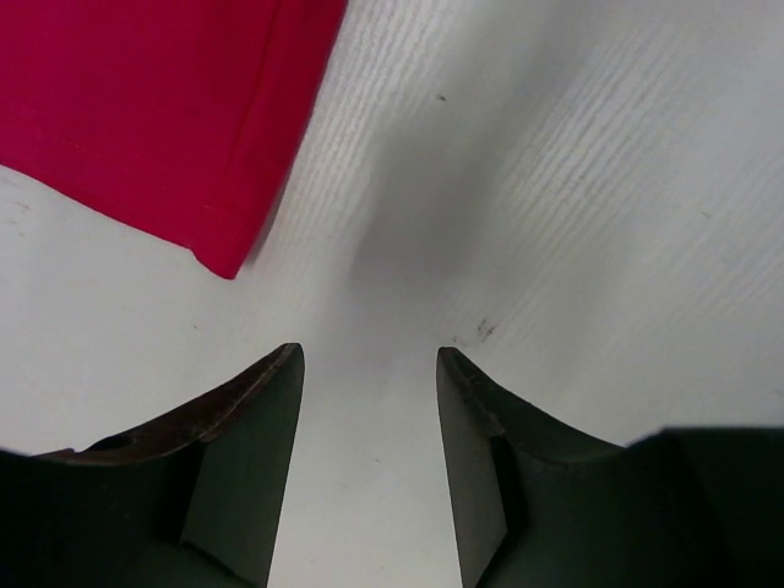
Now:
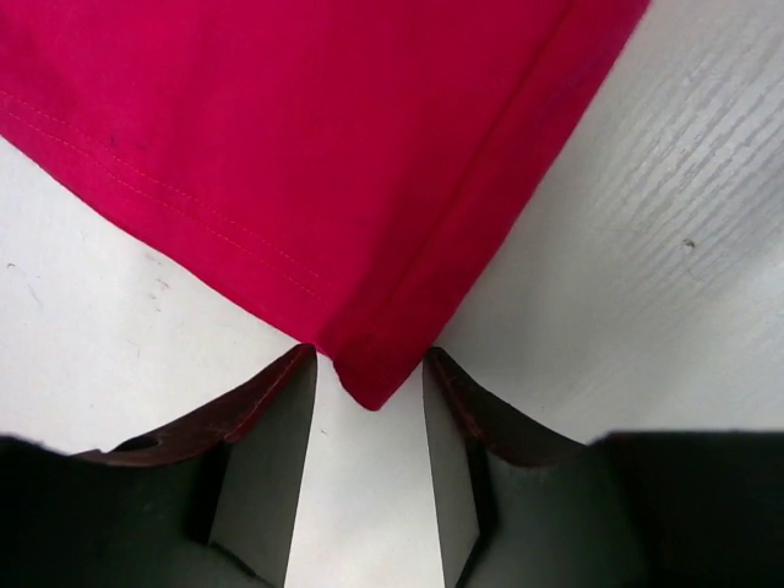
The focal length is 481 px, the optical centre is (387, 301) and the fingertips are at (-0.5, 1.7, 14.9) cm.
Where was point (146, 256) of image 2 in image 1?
[3, 180]
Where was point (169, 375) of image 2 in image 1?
[44, 301]
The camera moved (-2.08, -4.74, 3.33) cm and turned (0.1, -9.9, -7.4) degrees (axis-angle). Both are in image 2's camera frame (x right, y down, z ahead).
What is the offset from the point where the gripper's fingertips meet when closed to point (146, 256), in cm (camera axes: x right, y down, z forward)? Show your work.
Match in image 1: (3, 180)
Lens distortion: small
With the camera's turn undone = (3, 180) rotated by (-0.1, 9.9, 7.4) degrees = (139, 155)
Disparity in y = 155 - 256 = -101 px
Pixels from centre = 155 - 301 = -146 px
Depth = (focal length · move down - pixels from centre · move ahead) / disparity = (481 · (-4.74) - (-146) · 3.33) / (-101) = (-2279.94 - (-486.18)) / (-101) = -1793.76 / (-101) = 17.8 cm
Right of the camera = (x - centre x) · depth / focal length = (146 - 387) · 17.8 / 481 = -8.9 cm
Down from the camera = (y - centre y) · depth / focal length = (256 - 301) · 17.8 / 481 = -1.7 cm
From the fingertips = (right, down, depth) - fingertips = (-8.9, -1.7, 17.8) - (-0.5, 1.7, 14.9) = (-8.4, -3.4, 2.9) cm
Is that point where the fingertips would close? no
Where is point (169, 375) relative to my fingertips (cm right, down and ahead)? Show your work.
Match in image 1: (44, 301)
Lens distortion: small
With the camera's turn undone = (44, 301) rotated by (-0.1, 9.9, 7.4) degrees = (159, 267)
Disparity in y = 267 - 375 = -108 px
Pixels from centre = 267 - 301 = -34 px
Depth = (focal length · move down - pixels from centre · move ahead) / disparity = (481 · (-4.74) - (-34) · 3.33) / (-108) = (-2279.94 - (-113.22)) / (-108) = -2166.72 / (-108) = 20.1 cm
Right of the camera = (x - centre x) · depth / focal length = (169 - 387) · 20.1 / 481 = -9.1 cm
Down from the camera = (y - centre y) · depth / focal length = (375 - 301) · 20.1 / 481 = 3.1 cm
From the fingertips = (right, down, depth) - fingertips = (-9.1, 3.1, 20.1) - (-0.5, 1.7, 14.9) = (-8.6, 1.4, 5.2) cm
Is that point where the fingertips would close? no
